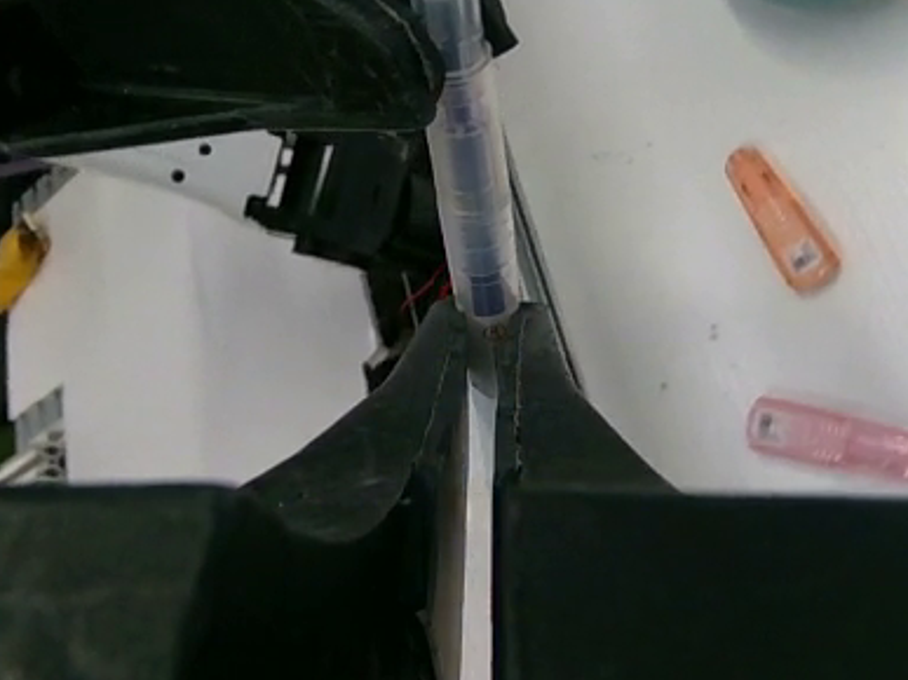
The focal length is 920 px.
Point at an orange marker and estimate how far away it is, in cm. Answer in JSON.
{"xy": [794, 235], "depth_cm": 45.7}
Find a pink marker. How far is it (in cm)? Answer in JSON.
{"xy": [798, 432], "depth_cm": 43.2}
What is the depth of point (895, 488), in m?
0.41
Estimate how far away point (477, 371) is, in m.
0.11
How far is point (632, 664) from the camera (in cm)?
3.0
